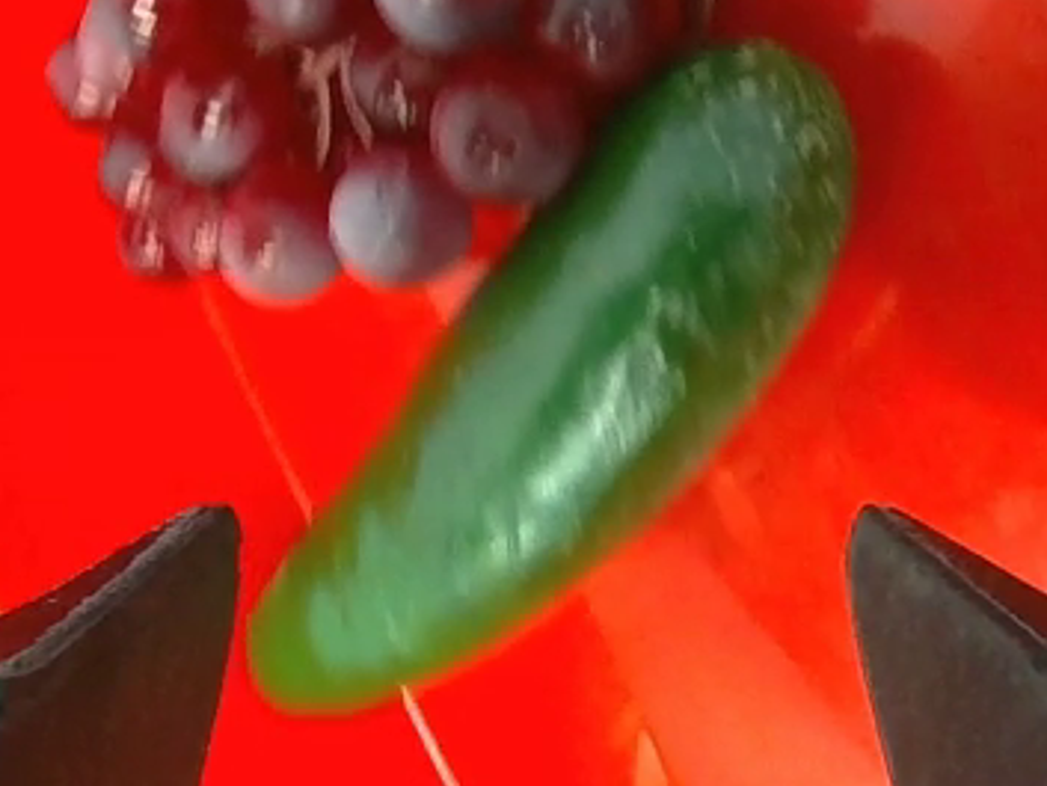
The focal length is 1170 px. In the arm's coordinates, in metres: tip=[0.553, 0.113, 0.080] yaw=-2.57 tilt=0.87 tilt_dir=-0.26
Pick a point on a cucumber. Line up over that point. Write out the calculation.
Cucumber: pixel (591, 375)
Where the gripper would land: (645, 489)
Error right in the picture ≈ -0.007 m
Error up in the picture ≈ 0.017 m
Picture right, in the arm's axes = (cos(yaw), sin(yaw)) = (cos(-2.57), sin(-2.57)) = (-0.841, -0.541)
Picture up, in the arm's axes = (-sin(yaw), cos(yaw)) = (0.541, -0.841)
Move = error right * picture right + error up * picture up = -0.007 * (-0.841, -0.541) + 0.017 * (0.541, -0.841) = (0.015, -0.011) m
Goal = tip + move = (0.553, 0.113) + (0.015, -0.011) = (0.568, 0.102) m
Length of the move = sqrt(0.015^2 + (-0.011)^2) = 0.019 m
Already lined up (within 0.02 m)? 0.019 < 0.02, so yes
